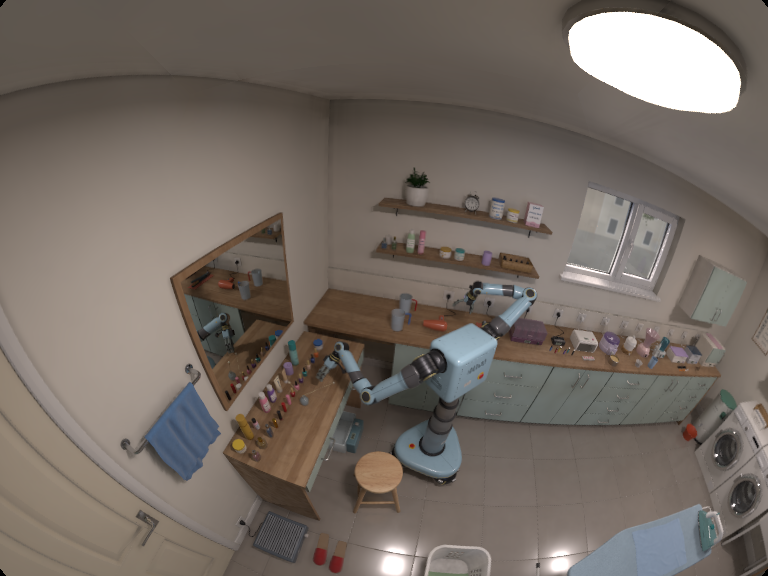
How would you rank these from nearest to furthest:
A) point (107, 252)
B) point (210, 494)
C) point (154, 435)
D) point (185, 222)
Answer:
point (107, 252), point (154, 435), point (185, 222), point (210, 494)

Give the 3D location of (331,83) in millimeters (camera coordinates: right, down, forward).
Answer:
(-255, -992, 1129)

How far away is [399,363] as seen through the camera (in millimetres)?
2083

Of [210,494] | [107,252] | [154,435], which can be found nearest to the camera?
[107,252]

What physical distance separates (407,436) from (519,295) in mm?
1268

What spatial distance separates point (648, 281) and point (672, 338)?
878 mm

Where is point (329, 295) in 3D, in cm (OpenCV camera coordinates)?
(-46.1, 6.3, 239.4)

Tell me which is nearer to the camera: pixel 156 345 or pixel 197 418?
pixel 156 345

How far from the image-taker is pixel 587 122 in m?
1.02

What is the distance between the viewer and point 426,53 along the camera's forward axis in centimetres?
61.4

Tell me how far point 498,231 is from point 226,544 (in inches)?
111.24

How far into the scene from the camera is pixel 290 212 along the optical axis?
5.270 feet

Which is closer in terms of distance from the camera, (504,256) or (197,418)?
(197,418)

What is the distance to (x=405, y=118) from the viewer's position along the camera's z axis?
1.71 metres

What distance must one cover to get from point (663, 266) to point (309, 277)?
3.14 meters

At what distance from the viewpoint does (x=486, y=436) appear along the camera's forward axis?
216.2cm

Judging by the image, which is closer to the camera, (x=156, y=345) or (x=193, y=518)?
(x=156, y=345)

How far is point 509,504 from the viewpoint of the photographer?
158.8 cm

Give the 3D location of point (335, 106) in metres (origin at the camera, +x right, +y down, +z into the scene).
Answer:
(-0.347, -1.300, 1.751)

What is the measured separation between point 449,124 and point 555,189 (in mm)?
874

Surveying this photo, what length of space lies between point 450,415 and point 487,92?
172.0 centimetres

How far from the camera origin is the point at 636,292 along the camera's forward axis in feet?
6.00

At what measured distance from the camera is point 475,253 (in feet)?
6.83
